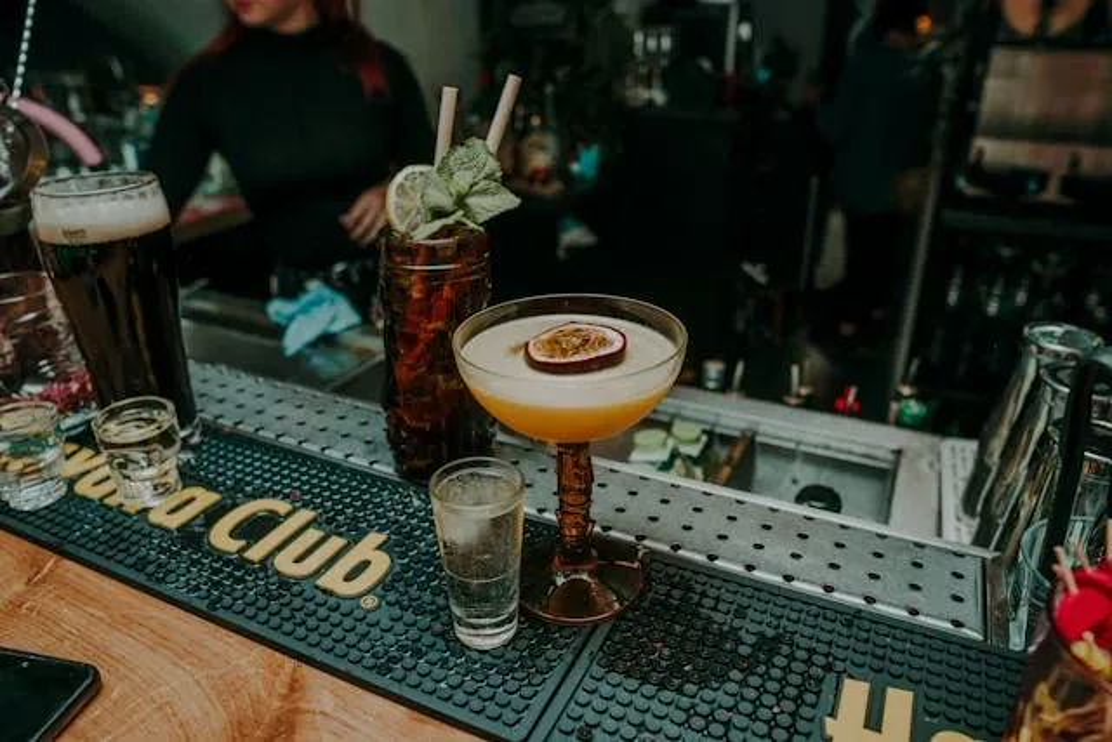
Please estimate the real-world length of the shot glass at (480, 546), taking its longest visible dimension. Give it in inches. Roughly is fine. About 3 in
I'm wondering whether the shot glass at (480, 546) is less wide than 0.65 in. Nope
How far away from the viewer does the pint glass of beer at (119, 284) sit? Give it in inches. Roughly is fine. About 26 in
